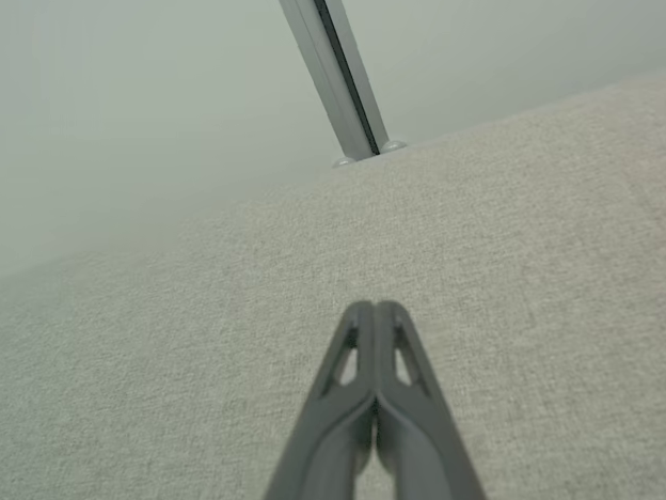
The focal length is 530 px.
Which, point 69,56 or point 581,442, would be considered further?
point 69,56

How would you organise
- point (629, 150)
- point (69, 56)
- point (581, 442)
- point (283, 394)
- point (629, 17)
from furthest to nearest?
point (69, 56) → point (629, 17) → point (629, 150) → point (283, 394) → point (581, 442)

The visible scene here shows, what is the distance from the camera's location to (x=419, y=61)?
0.650 metres

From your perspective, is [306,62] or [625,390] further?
[306,62]

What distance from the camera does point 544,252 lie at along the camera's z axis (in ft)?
0.766

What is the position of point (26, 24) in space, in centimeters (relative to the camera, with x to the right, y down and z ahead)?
(-36.6, -26.9, 67.2)

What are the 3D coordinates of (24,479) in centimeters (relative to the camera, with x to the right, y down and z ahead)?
(-14.4, 10.7, 24.5)

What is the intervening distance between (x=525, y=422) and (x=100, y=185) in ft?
2.452

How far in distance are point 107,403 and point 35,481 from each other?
45mm

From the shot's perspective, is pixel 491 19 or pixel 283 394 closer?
pixel 283 394

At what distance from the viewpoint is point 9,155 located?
776mm

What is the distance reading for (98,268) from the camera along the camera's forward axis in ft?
1.406

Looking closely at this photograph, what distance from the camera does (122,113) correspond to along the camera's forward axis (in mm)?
721

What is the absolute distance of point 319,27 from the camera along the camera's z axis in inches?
25.34

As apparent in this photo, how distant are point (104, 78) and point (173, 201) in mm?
179

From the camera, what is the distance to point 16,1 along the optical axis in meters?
0.658

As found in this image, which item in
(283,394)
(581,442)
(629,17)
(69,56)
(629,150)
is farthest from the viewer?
(69,56)

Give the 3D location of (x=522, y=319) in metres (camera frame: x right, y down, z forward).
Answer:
(0.077, 0.028, 0.206)

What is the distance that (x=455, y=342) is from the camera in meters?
0.210

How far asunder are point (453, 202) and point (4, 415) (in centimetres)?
27.7

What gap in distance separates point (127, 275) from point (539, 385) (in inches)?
12.15

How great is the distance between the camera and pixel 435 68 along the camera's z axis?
653 mm

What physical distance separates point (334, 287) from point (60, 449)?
0.498ft
